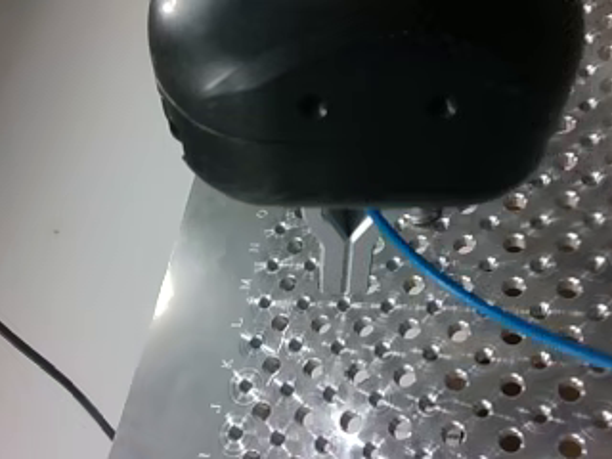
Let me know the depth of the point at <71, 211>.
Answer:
The point at <71, 211> sits about 1360 mm away.
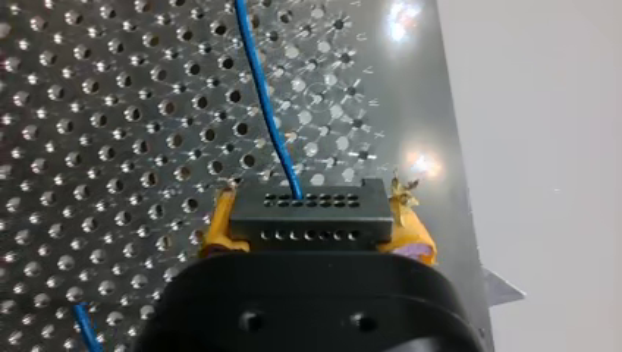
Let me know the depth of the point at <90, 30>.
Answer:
The point at <90, 30> sits about 260 mm away.
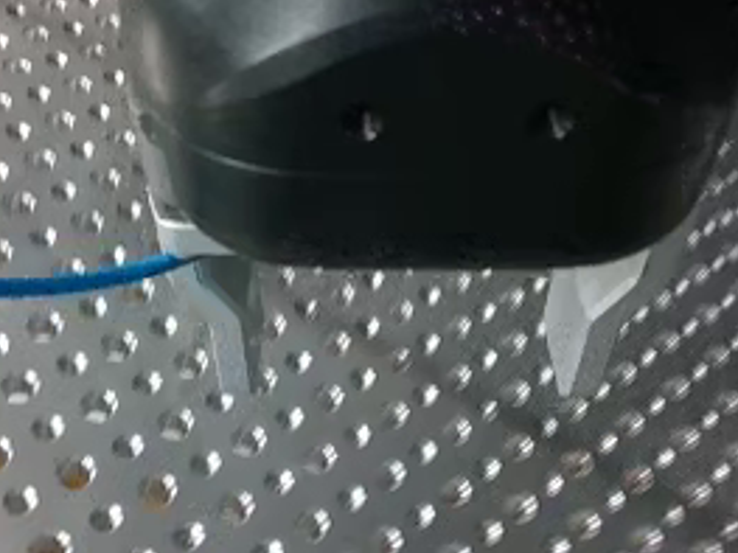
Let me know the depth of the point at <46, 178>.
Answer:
The point at <46, 178> sits about 263 mm away.
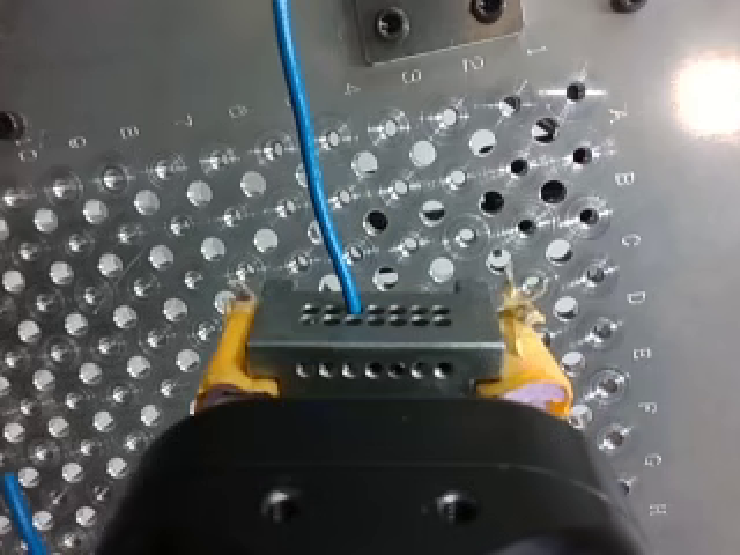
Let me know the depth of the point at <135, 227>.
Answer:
The point at <135, 227> sits about 255 mm away.
